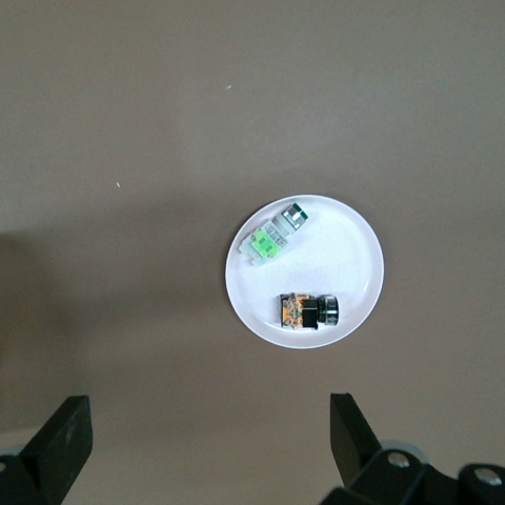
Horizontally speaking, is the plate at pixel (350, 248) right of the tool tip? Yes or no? yes
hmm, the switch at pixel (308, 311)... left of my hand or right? Hmm, right.
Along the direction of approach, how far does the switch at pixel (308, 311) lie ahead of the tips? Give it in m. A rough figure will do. Something like 0.30 m.
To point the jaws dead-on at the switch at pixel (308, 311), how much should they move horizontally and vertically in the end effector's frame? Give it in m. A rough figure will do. It's 0.10 m to the right and 0.04 m down in the gripper's frame.
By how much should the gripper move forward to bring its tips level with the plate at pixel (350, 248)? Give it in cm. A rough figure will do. Roughly 32 cm.
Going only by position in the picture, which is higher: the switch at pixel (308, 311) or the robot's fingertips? The switch at pixel (308, 311) is higher in the picture.
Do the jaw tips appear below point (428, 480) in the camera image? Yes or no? No.
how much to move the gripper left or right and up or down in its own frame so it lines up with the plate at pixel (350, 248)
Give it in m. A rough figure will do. The in-plane displacement from the gripper axis to the plate at pixel (350, 248) amounts to 0.15 m to the right and 0.03 m up.
